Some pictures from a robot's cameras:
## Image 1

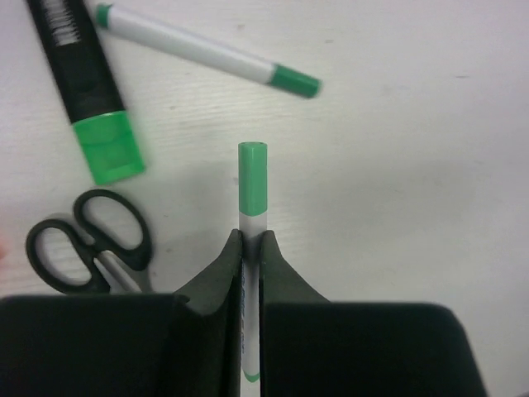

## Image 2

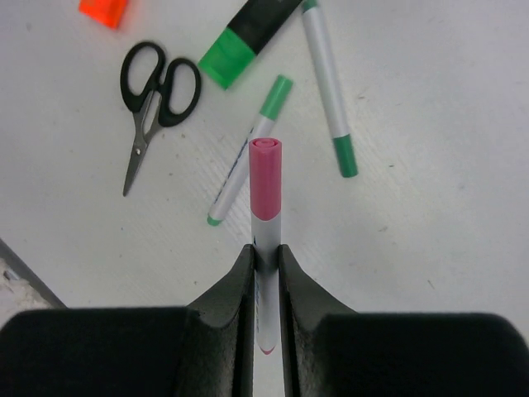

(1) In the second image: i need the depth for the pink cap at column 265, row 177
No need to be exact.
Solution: 5 in, roughly.
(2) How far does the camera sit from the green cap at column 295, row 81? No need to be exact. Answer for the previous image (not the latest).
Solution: 7 in or so.
